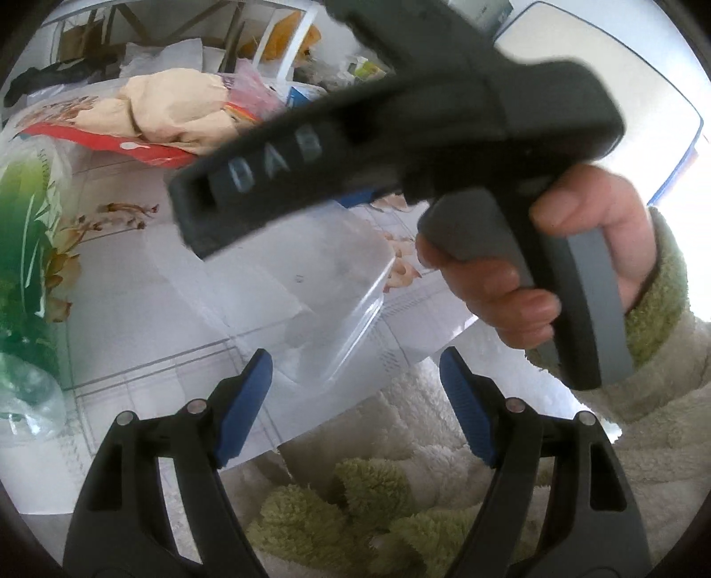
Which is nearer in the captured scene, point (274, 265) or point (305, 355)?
point (305, 355)

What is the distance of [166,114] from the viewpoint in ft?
0.427

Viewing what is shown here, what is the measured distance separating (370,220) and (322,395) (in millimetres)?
169

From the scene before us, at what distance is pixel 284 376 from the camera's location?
0.437 feet

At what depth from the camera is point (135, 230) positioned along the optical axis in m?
0.135

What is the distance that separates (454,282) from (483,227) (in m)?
0.024

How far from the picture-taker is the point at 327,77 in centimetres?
124.6

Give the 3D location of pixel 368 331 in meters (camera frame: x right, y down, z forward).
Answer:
(0.008, 0.031, 0.176)

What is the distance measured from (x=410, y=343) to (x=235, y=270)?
126mm

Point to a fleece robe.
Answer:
[356,511]

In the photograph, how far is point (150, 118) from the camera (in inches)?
5.01

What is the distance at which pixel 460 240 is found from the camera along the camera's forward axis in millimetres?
89

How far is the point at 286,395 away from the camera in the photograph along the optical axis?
0.421 feet

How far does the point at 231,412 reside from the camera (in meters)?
0.070

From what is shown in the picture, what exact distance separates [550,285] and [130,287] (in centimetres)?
19.9

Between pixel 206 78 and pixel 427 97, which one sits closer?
pixel 427 97

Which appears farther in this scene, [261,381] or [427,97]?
[261,381]

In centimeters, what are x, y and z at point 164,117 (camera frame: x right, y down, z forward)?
(-13.7, -11.8, 13.0)
